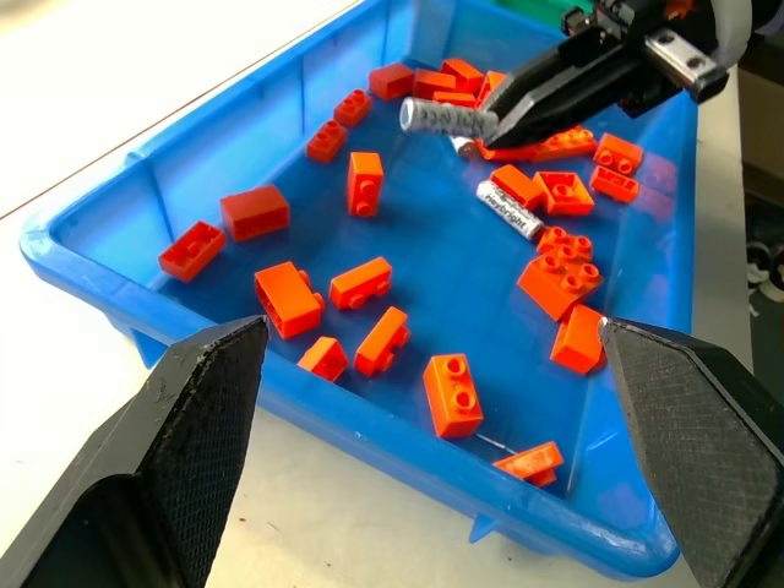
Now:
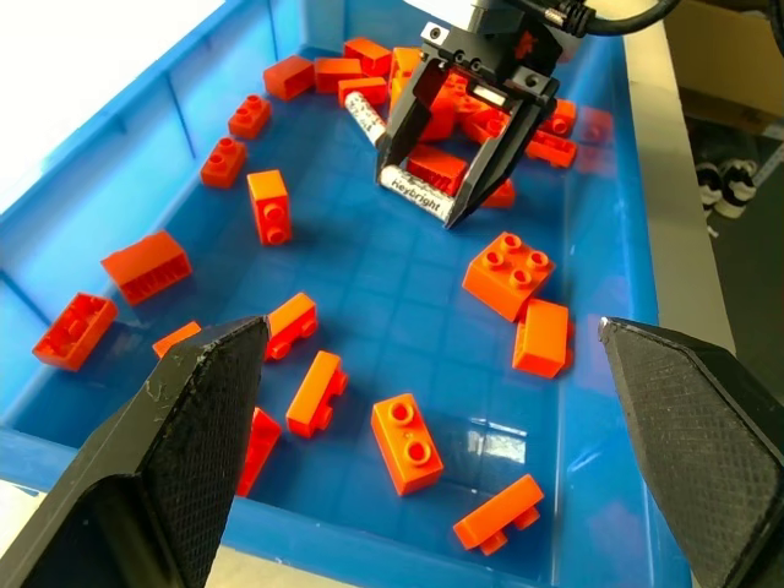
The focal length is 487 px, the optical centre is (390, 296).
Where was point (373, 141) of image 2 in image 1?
[456, 148]
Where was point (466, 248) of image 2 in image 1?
[526, 251]
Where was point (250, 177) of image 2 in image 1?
[353, 154]
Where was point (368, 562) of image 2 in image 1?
[426, 452]
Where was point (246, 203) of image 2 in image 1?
[343, 177]
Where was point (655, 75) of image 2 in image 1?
[723, 140]
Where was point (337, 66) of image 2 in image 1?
[435, 79]
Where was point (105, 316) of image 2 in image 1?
[216, 245]
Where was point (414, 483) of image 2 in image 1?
[456, 425]
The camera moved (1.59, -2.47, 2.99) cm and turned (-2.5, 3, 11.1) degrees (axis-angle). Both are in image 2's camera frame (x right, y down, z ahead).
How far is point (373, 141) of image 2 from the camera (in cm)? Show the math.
Match in image 1: (456, 148)
Lens distortion: small
Corrected for the turn = (456, 148) rotated by (2.5, -3, -11.1) degrees = (399, 118)
Disparity in x = 399 - 373 = 26 px
Pixels from centre = 399 - 390 = 9 px
Depth = (focal length · move right - pixels from centre · move ahead) / disparity = (487 · 1.59 - 9 · 2.99) / 26 = (774.33 - 26.91) / 26 = 747.42 / 26 = 28.7 cm
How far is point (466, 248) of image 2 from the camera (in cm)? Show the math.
Match in image 1: (526, 251)
Lens distortion: small
Corrected for the turn = (526, 251) rotated by (2.5, -3, -11.1) degrees = (487, 208)
Disparity in y = 208 - 248 = -40 px
Pixels from centre = 208 - 296 = -88 px
Depth = (focal length · move down - pixels from centre · move ahead) / disparity = (487 · (-2.47) - (-88) · 2.99) / (-40) = (-1202.89 - (-263.12)) / (-40) = -939.77 / (-40) = 23.5 cm
